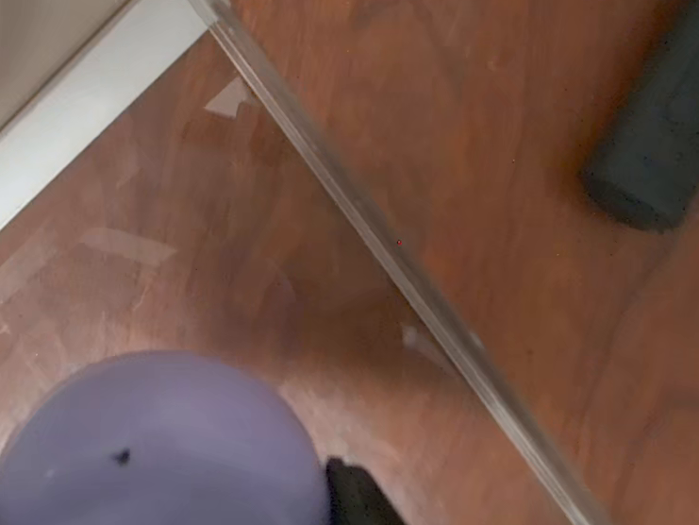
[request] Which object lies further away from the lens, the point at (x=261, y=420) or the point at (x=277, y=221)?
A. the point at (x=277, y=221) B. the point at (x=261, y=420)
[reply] A
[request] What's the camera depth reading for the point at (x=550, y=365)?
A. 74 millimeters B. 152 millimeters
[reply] B
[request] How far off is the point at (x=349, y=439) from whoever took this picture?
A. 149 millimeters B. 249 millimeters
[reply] A
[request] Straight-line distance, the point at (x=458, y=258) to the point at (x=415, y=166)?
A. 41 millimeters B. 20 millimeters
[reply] B
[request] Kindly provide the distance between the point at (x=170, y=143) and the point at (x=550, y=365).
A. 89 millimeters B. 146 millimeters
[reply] A
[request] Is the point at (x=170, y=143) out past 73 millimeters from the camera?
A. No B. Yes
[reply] B
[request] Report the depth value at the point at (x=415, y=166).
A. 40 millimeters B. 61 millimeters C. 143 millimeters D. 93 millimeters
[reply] C
